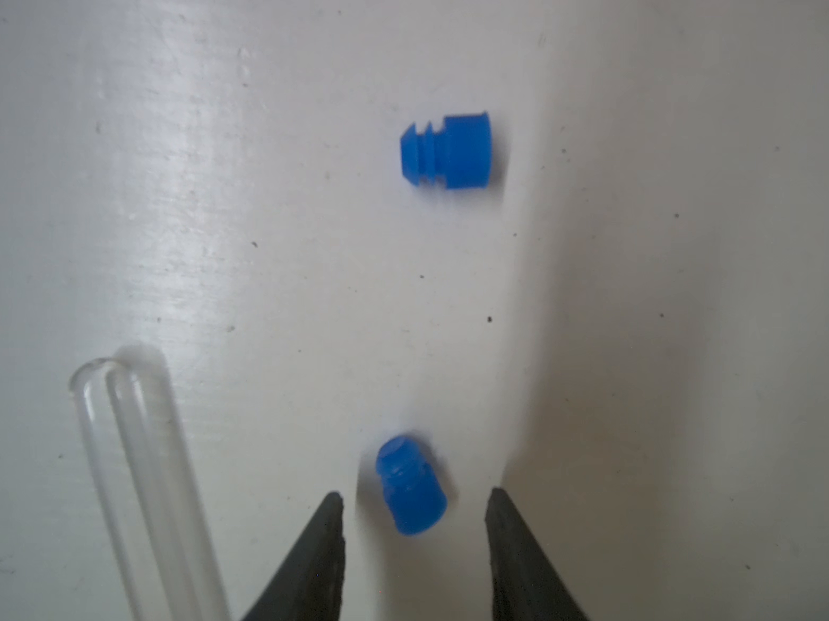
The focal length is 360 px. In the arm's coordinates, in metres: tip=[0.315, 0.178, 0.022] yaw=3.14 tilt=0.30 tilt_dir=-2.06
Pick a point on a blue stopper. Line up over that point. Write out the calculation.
Blue stopper: pixel (410, 488)
Going straight down, the gripper lands at: (406, 498)
Gap right in the image ≈ 0.001 m
Gap up in the image ≈ 0.002 m
Image right, in the arm's axes = (cos(yaw), sin(yaw)) = (cos(3.14), sin(3.14)) = (-1.000, 0.002)
Image up, in the arm's axes = (-sin(yaw), cos(yaw)) = (-0.002, -1.000)
Move = gap right × image right + gap up × image up = 0.001 × (-1.000, 0.002) + 0.002 × (-0.002, -1.000) = (-0.001, -0.002) m
New position = tip + move = (0.315, 0.178) + (-0.001, -0.002) = (0.314, 0.176) m
Length of the move = √((-0.001)² + (-0.002)²) = 0.002 m
Lined up already (within 0.02 m)? 0.002 < 0.02, so yes
